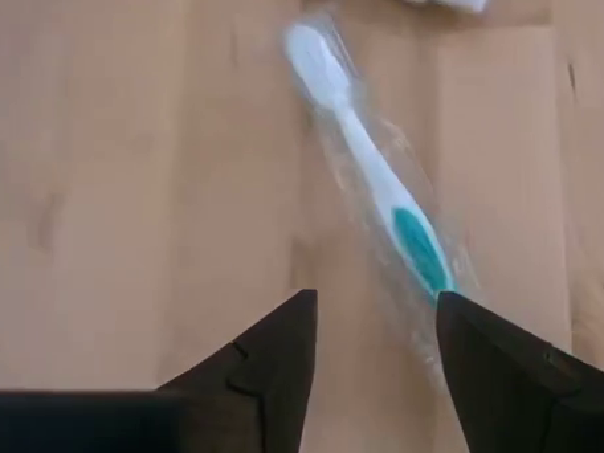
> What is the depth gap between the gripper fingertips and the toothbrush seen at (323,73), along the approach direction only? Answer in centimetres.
Still 5.5 centimetres.
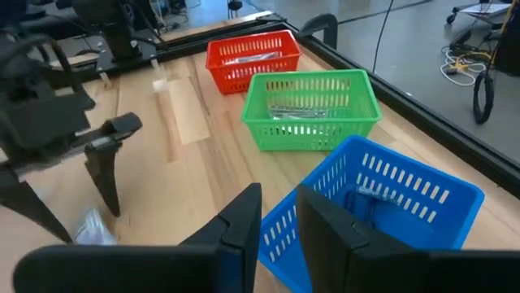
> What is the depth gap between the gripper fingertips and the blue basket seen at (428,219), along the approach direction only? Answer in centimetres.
Still 10.2 centimetres.
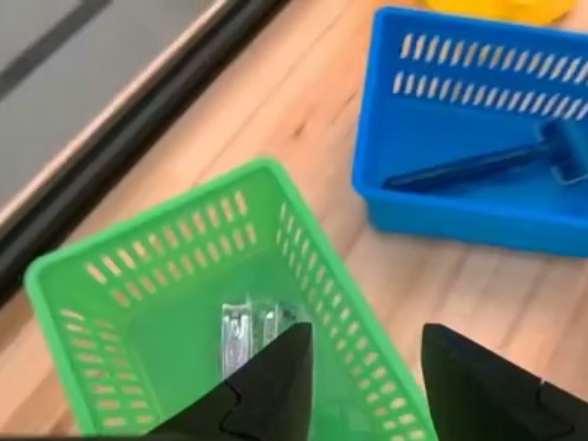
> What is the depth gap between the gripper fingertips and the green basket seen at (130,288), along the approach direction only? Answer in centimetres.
Still 10.5 centimetres.
